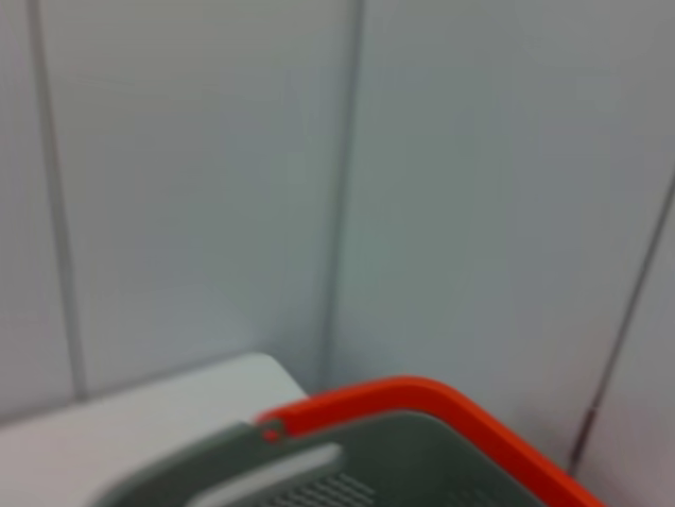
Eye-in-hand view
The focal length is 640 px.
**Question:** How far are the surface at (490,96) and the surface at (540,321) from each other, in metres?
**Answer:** Straight line: 0.171 m.

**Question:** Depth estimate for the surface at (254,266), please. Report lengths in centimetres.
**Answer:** Its depth is about 73.8 cm.

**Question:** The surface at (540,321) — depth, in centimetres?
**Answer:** 46.0 cm.

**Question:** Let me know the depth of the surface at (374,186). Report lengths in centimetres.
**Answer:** The surface at (374,186) sits about 65.1 cm away.

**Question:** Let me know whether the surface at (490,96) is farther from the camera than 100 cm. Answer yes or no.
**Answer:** no

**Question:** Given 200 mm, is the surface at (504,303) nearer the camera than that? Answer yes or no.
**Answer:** no

